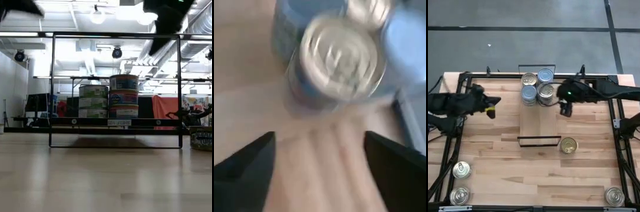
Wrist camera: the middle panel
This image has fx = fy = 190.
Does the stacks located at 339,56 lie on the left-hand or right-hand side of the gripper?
Right.
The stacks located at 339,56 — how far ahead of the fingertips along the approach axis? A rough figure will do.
About 10 centimetres, forward only.
